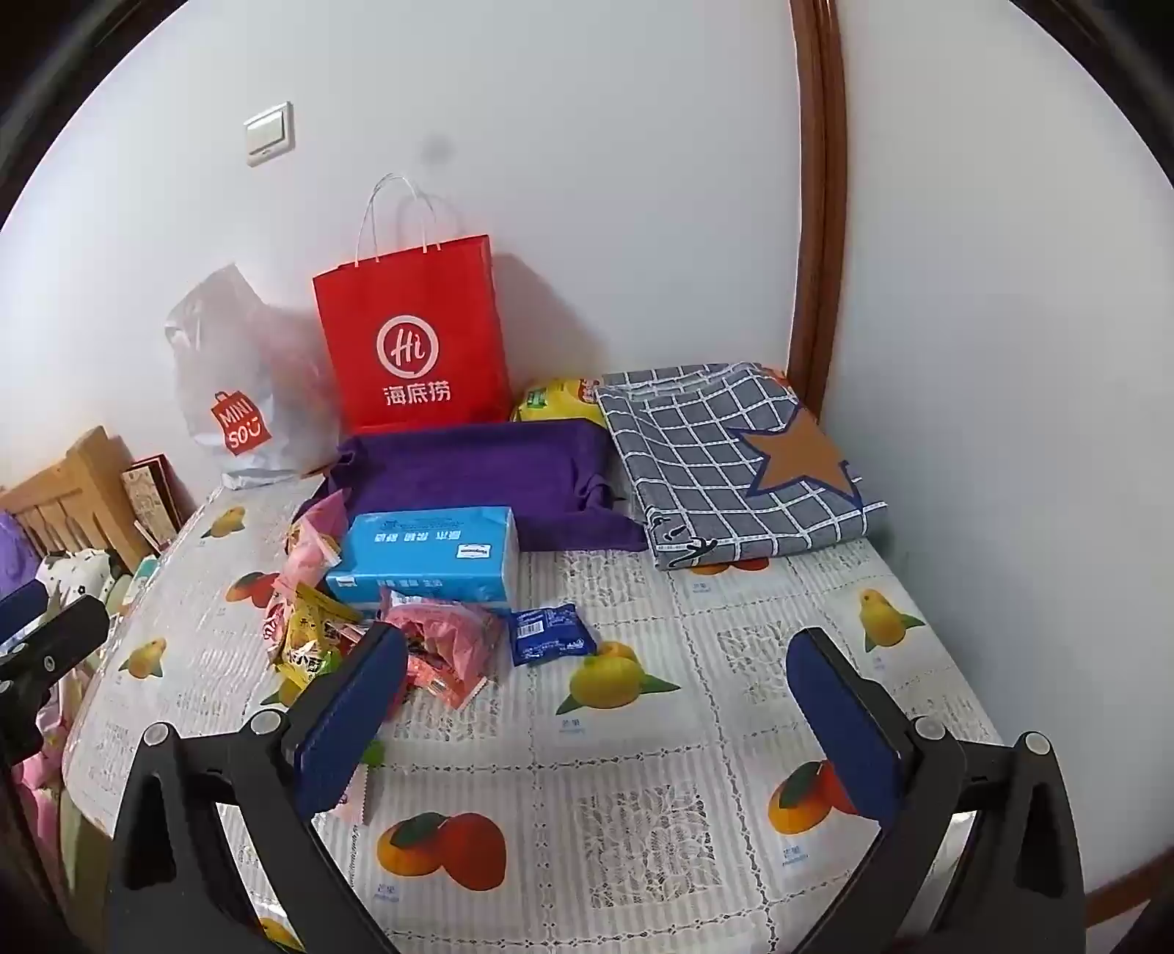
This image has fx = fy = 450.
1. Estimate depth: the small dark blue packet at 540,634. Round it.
13 in.
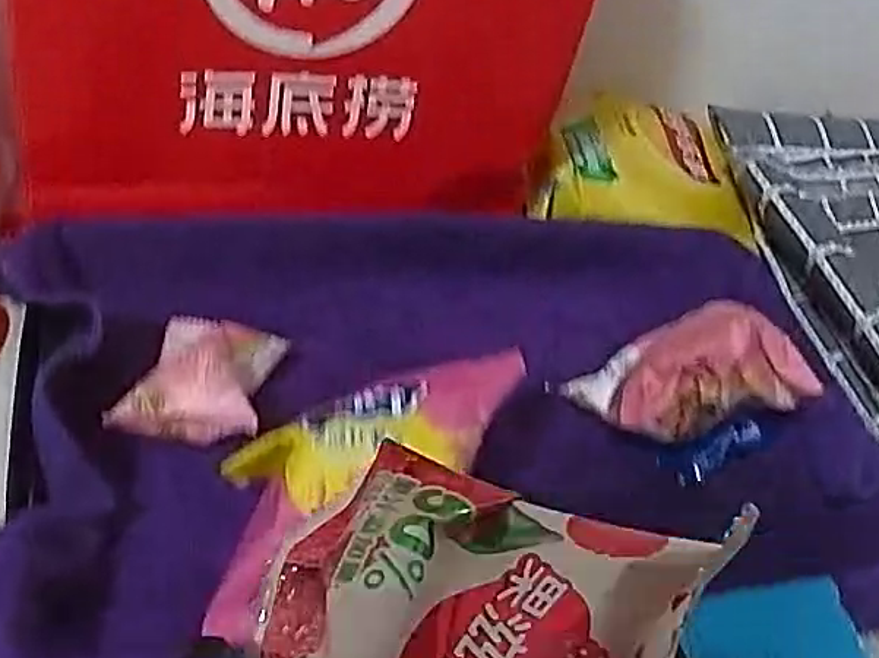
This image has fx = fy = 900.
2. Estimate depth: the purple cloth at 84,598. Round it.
11 in.
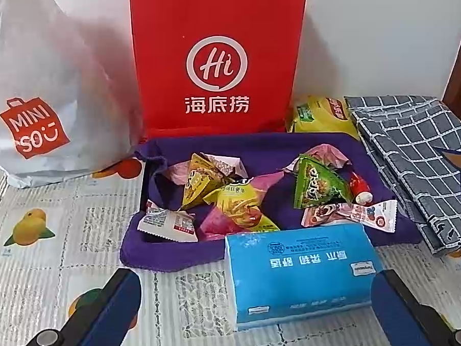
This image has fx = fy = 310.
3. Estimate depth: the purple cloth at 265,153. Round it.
20 in.
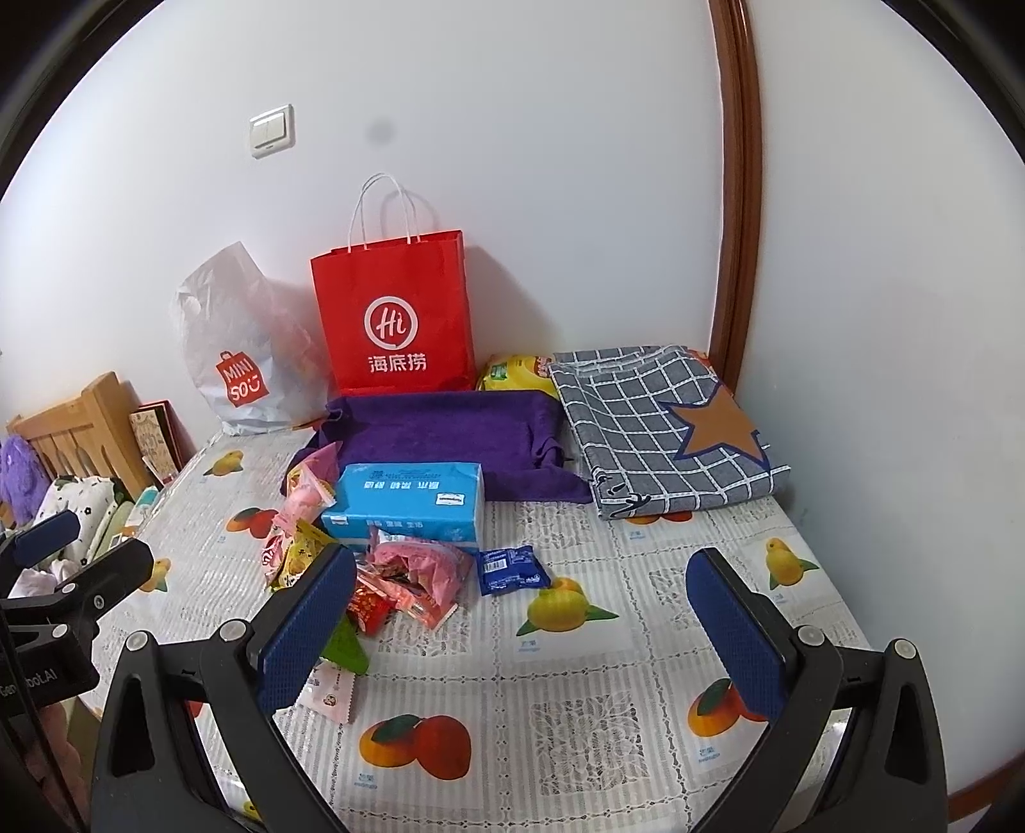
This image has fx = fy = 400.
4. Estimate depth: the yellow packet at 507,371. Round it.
25 in.
